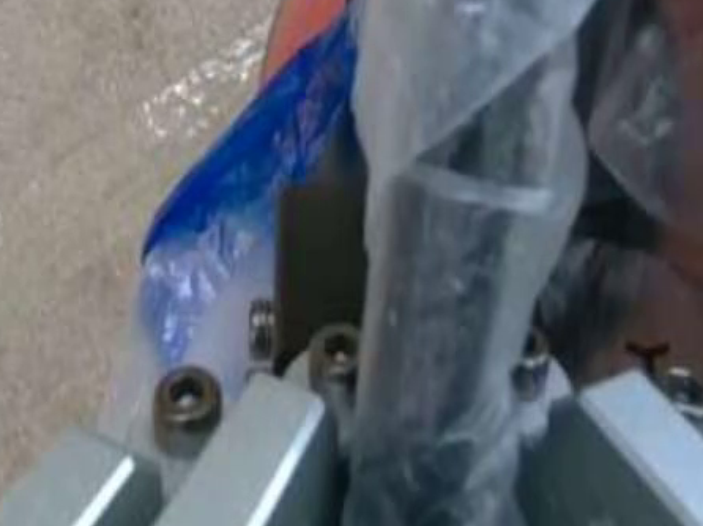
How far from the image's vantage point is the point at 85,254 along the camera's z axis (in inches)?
15.37

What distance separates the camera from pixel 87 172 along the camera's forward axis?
1.280ft

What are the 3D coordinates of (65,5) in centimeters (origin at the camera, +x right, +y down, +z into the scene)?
(-14.9, -10.1, 38.5)

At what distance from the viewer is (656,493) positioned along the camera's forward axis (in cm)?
8.2

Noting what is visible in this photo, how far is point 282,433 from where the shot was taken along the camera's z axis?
0.089 metres

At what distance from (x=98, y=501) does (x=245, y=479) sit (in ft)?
0.052

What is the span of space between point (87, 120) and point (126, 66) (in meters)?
0.030

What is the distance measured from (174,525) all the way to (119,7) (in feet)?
1.164

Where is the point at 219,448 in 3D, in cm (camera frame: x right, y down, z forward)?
(-1.5, 1.5, 8.7)

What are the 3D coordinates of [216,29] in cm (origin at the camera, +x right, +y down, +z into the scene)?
(-7.4, -9.7, 41.2)

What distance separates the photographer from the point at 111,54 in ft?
1.291

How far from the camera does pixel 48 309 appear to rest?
0.384 m

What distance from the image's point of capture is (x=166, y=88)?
40.3cm

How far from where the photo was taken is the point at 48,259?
1.260 ft

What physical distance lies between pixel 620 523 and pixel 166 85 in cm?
35.2

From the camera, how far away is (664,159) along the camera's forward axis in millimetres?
209
